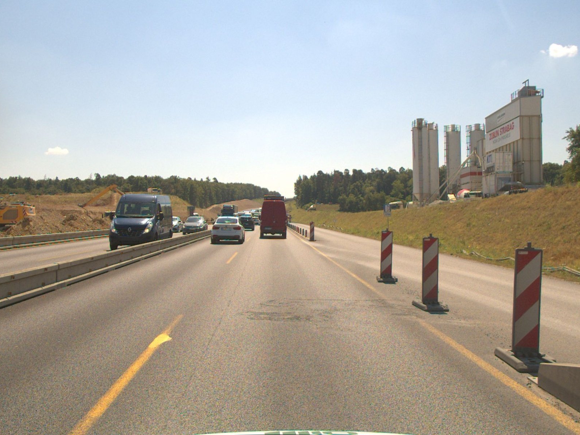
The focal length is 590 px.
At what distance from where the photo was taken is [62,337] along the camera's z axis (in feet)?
24.4

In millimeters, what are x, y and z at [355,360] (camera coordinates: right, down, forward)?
(707, 1471, 6322)

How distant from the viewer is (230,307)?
9.92 meters

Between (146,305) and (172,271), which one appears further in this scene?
(172,271)

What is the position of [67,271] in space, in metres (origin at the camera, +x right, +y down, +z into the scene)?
(-4.88, 1.13, 12.75)

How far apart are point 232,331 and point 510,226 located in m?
27.2

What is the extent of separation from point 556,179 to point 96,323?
3214 centimetres

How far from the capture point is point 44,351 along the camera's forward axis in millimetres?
6411

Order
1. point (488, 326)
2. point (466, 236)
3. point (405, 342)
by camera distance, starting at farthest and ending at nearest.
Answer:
point (466, 236)
point (488, 326)
point (405, 342)

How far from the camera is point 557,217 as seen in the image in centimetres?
2816

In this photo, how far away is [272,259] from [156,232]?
23.9ft

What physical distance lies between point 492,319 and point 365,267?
913cm

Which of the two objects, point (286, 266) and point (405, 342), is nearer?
point (405, 342)

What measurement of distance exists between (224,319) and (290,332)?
1472mm

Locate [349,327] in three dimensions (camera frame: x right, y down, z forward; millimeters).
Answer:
(835, 1479, 8284)

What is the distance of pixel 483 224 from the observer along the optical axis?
35.9 meters

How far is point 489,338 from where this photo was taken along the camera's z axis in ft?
24.9

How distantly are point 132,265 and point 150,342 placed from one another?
11289 mm

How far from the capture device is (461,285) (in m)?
13.9

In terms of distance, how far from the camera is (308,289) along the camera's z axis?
12.6 m

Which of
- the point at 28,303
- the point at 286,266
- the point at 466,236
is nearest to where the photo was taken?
the point at 28,303

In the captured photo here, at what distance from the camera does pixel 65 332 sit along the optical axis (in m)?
7.73

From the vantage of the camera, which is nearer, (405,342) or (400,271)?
(405,342)
